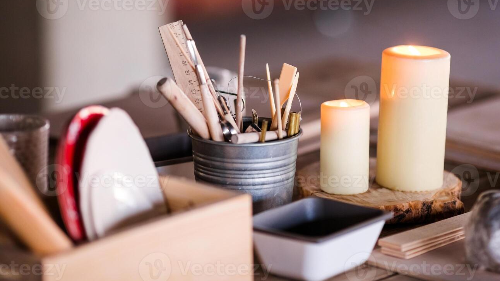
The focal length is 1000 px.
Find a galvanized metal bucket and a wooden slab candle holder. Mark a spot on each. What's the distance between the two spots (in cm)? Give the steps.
Galvanized metal bucket: at (249, 167), depth ≈ 99.5 cm
Wooden slab candle holder: at (392, 198), depth ≈ 107.3 cm
Offset in the image plane ≈ 15.6 cm
Depth offset = 107.3 - 99.5 = 7.8 cm
Total distance = √(offset in the image plane² + depth offset²) = √(15.6² + 7.8²) = 17.4 cm
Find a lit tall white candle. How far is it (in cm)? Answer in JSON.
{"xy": [413, 117], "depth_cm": 108.0}
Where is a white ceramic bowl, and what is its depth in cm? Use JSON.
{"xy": [315, 238], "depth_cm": 88.4}
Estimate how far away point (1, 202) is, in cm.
78.9
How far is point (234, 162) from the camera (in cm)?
99.3
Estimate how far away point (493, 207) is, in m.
0.904
